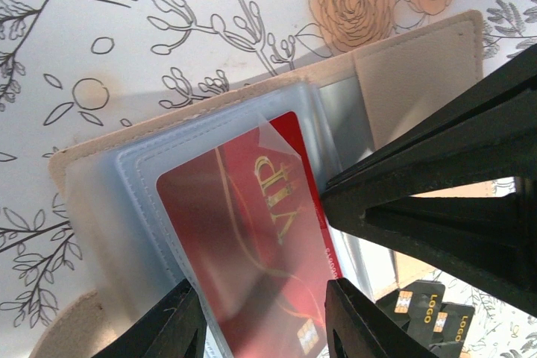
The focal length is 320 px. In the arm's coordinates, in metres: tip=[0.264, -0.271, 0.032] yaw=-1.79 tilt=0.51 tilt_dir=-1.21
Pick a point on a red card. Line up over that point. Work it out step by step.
Red card: at (256, 224)
Where the gripper would land: (255, 281)
Offset right in the image ~ 0.001 m
Offset up in the image ~ 0.019 m
Image right, in the arm's axes = (cos(yaw), sin(yaw)) = (cos(-1.79), sin(-1.79)) = (-0.217, -0.976)
Image up, in the arm's axes = (-sin(yaw), cos(yaw)) = (0.976, -0.217)
Move = offset right * image right + offset up * image up = 0.001 * (-0.217, -0.976) + 0.019 * (0.976, -0.217) = (0.018, -0.005) m
New position = tip + move = (0.264, -0.271) + (0.018, -0.005) = (0.282, -0.276) m
Distance to move = sqrt(0.018**2 + (-0.005)**2) = 0.019 m
Lined up to begin with (within 0.02 m)? 0.019 < 0.02, so yes
